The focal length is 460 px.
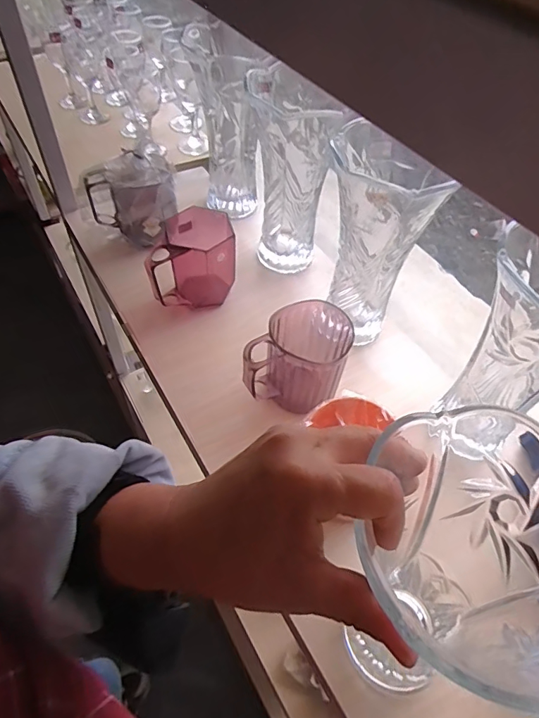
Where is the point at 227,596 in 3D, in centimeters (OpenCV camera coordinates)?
(-1.9, 10.8, 21.4)

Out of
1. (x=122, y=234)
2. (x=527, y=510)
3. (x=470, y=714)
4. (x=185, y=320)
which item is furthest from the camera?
(x=122, y=234)

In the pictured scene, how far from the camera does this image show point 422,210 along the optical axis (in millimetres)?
399

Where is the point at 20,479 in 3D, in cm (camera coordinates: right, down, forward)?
(-13.8, 6.7, 26.0)

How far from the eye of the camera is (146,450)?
0.958 ft

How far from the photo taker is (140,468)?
0.979 ft

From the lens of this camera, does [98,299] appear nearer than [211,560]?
No

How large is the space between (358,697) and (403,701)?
0.035 m

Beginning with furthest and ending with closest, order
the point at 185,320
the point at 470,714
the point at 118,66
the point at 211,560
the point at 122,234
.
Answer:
the point at 118,66 → the point at 122,234 → the point at 185,320 → the point at 470,714 → the point at 211,560

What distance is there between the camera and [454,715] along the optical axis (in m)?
0.349

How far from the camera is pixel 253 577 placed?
0.680 feet

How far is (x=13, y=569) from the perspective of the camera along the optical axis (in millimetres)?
242

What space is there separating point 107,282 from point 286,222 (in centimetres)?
25.5

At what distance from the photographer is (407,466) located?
0.250 m

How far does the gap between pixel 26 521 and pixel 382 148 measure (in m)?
0.443

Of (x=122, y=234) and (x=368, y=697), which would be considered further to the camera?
(x=122, y=234)

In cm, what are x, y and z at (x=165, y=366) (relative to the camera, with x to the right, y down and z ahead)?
(-12.1, 0.8, 54.2)

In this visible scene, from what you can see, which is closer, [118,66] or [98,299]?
[118,66]

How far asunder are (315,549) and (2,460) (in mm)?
198

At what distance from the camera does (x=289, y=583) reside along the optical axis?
0.205m

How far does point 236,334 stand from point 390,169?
25.3cm

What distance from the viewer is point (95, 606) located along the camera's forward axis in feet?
0.878

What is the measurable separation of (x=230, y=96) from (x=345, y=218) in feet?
0.875
